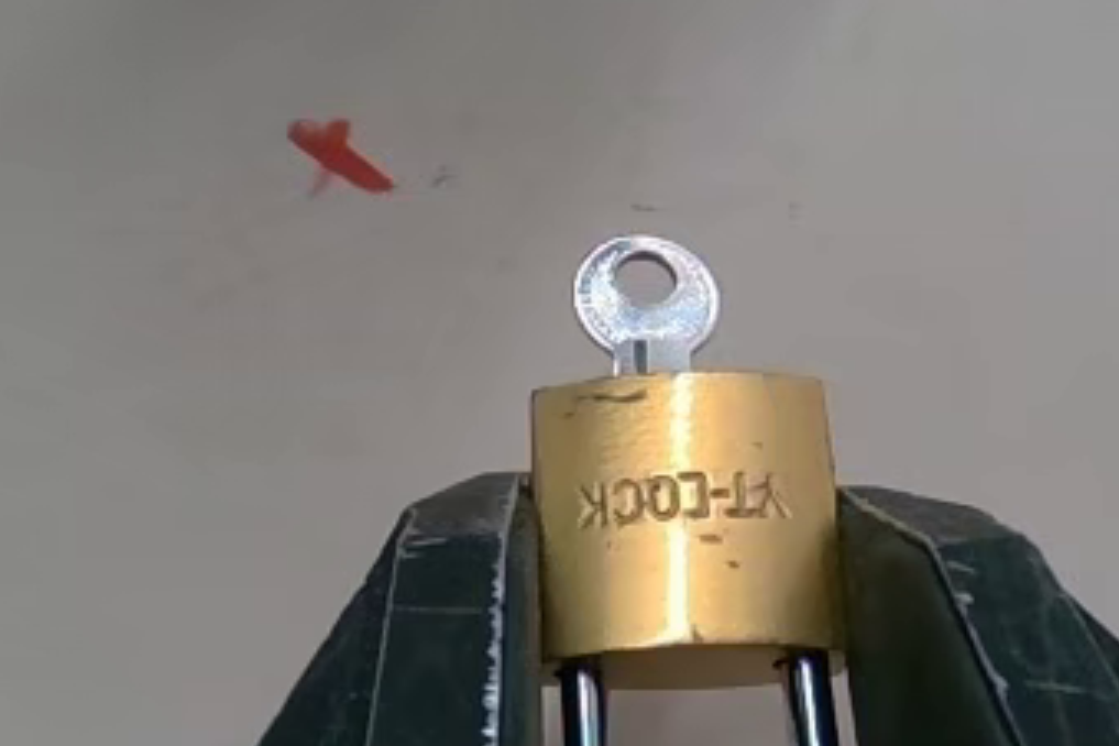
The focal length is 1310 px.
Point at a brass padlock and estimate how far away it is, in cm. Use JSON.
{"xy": [688, 519], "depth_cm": 9.3}
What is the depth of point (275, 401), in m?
0.143
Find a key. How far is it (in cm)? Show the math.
Position in the image: (645, 305)
Edge pixels: (576, 303), (717, 303)
Apparent size = 717 - 576 = 141 px
Actual size ≈ 1.2 cm
Distance from the camera = focal length * actual size / apparent size = 1310 * 1.2 / 141 = 11.1 cm
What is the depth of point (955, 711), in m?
0.073
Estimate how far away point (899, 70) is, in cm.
17.4
